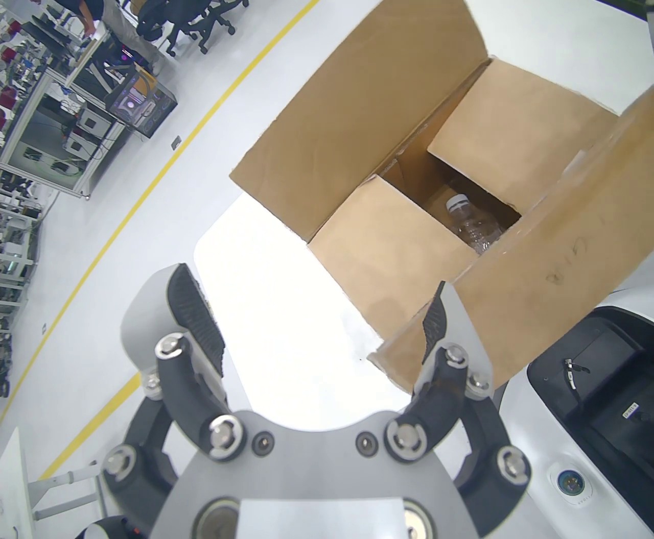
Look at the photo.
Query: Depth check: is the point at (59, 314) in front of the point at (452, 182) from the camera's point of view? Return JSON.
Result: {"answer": false}
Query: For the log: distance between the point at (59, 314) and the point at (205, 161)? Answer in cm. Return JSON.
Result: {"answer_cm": 247.4}
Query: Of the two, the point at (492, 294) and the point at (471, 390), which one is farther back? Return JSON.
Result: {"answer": "point at (492, 294)"}
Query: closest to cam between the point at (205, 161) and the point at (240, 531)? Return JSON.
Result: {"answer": "point at (240, 531)"}
